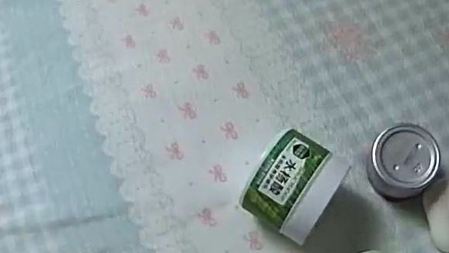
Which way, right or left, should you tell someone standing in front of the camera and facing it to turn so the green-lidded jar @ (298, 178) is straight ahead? left
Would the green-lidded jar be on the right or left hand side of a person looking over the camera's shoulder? right
